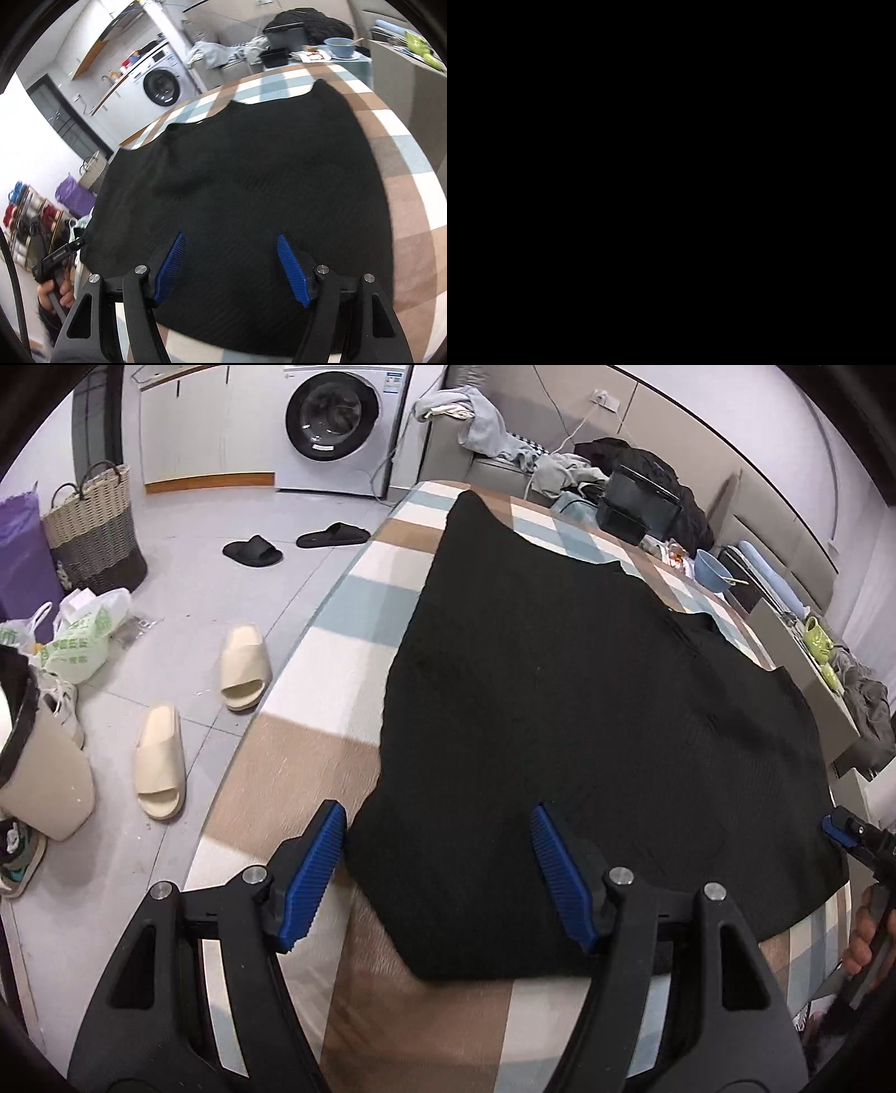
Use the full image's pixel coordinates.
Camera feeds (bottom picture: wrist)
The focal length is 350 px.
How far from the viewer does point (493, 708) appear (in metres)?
0.16

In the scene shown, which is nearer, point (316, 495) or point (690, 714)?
point (690, 714)

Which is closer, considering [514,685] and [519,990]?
[519,990]

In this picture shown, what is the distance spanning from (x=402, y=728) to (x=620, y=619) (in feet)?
0.69

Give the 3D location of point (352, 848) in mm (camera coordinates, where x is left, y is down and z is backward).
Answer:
(30, 47, -117)

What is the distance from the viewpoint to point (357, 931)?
0.11 metres

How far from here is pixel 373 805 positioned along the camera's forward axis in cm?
12.4

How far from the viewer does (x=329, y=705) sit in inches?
6.41

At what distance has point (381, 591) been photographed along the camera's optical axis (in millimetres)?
219

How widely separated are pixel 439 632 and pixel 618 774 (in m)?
0.12

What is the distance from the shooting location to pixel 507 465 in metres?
1.15

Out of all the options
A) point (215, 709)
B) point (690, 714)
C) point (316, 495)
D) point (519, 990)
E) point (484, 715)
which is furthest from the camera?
point (316, 495)

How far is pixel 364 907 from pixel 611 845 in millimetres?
112

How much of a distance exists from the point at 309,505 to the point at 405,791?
177.3cm

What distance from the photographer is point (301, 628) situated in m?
0.88

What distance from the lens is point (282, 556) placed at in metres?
1.08

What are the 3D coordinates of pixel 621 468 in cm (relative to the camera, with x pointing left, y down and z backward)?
(-66.4, -88.0, -84.1)
